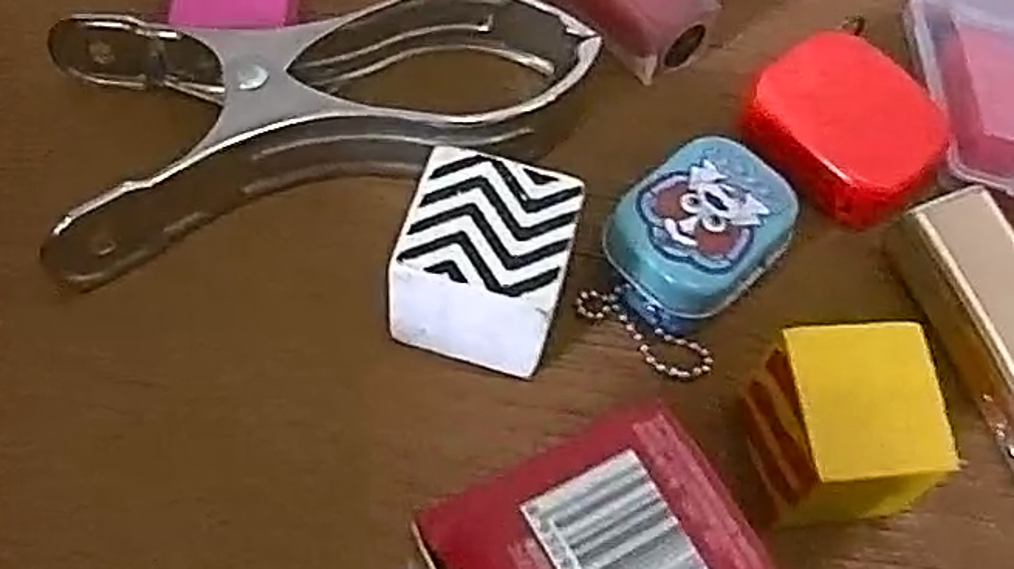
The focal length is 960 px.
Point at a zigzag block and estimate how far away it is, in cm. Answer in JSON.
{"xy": [485, 262], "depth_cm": 16.0}
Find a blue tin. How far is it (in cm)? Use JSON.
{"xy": [702, 223], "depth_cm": 17.7}
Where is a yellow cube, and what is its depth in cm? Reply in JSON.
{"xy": [856, 416], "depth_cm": 15.7}
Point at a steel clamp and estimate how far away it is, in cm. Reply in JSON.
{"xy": [307, 99], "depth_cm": 18.3}
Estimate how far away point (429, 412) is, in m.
0.184
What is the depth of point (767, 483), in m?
0.175
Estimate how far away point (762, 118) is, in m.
0.204
